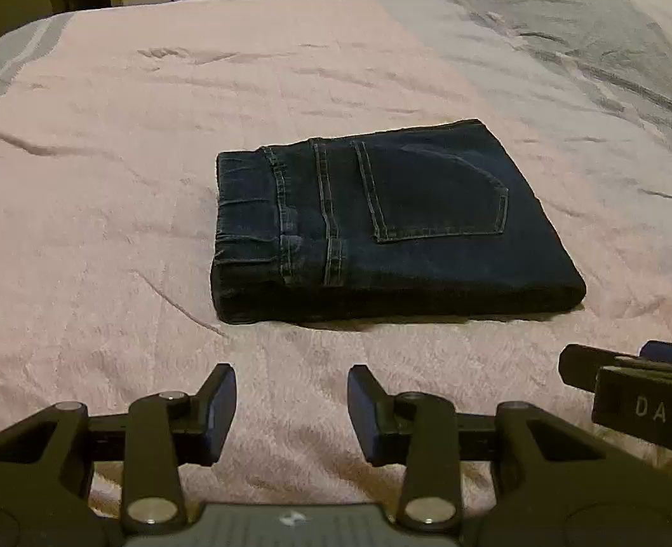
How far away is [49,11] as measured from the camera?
268.2cm

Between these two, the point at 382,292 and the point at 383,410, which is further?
the point at 382,292

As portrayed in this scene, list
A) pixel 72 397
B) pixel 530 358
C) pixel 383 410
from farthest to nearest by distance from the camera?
pixel 530 358 > pixel 72 397 > pixel 383 410

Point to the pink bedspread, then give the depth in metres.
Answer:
[79, 170], 0.512 metres

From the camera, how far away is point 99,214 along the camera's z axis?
0.43 m

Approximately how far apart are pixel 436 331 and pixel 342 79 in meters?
0.54

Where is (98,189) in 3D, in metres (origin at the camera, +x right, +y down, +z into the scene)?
(-0.262, -0.092, 0.470)

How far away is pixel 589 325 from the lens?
1.105ft

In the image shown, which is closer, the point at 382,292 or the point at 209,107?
the point at 382,292

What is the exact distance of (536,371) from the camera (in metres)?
0.29

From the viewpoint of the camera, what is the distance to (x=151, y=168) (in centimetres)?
50.6

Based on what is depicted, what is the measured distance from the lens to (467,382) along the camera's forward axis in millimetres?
285

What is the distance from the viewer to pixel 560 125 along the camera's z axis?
0.60m

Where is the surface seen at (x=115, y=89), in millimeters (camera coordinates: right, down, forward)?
(-380, -322, 718)

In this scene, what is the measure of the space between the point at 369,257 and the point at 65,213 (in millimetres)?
327

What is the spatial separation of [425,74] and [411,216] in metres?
0.48

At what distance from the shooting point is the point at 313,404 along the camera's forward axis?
0.28 metres

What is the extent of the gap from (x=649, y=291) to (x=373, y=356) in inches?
10.80
